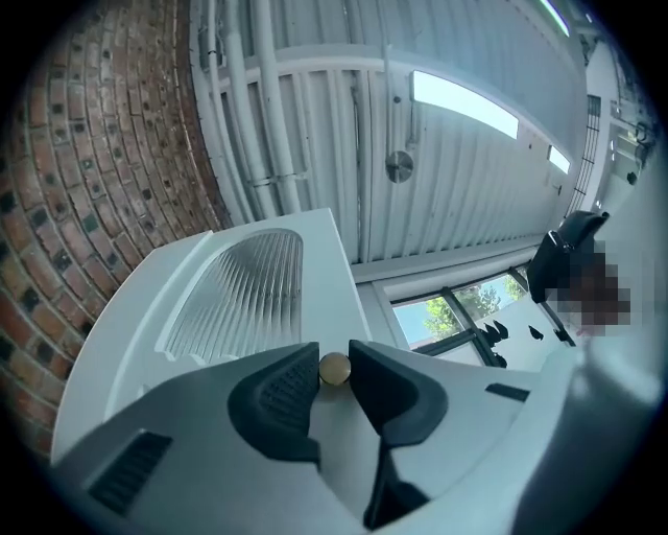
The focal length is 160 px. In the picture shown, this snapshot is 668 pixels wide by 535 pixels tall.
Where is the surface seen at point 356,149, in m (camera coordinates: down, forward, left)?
(-0.969, 1.164, -0.178)

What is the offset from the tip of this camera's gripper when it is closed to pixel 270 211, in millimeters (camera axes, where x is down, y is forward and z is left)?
(-404, 873, 440)

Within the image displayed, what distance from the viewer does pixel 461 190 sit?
56.95 inches

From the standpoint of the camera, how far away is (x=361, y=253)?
1855 millimetres

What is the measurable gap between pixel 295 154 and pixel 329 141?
0.293 metres

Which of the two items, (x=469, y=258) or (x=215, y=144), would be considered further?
(x=469, y=258)

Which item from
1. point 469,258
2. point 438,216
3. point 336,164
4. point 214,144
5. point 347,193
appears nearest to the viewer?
point 214,144

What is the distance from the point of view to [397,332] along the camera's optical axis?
1.327 meters

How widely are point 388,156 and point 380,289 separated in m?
1.320

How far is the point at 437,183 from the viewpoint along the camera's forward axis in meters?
1.385

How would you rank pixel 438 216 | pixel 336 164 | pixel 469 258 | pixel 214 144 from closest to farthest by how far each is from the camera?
1. pixel 214 144
2. pixel 336 164
3. pixel 438 216
4. pixel 469 258

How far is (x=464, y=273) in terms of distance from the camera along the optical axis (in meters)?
1.854

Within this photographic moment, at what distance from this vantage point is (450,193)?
146.6 centimetres

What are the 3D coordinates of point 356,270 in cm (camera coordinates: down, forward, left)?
(7.3, 184.0, -24.7)

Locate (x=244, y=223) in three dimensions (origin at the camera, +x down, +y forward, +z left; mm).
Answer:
(-299, 1041, 663)

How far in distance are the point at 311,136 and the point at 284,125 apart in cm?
43.4

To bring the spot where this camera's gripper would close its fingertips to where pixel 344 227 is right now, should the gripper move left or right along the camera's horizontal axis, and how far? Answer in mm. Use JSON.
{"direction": "right", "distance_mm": 91}

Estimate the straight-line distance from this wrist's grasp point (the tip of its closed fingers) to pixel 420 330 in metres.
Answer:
1.947

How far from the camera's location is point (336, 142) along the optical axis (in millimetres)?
1107

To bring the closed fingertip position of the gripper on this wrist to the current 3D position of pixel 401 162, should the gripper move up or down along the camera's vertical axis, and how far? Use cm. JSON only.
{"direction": "up", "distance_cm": 70.7}

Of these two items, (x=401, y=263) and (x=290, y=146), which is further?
(x=401, y=263)

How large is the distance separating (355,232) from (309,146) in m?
0.944

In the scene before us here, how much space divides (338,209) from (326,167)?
40.8 centimetres

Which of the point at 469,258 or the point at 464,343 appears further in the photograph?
the point at 469,258

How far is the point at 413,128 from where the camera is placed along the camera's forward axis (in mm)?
1045

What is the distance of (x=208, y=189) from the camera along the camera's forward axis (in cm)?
73.9

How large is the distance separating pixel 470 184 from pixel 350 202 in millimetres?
1483
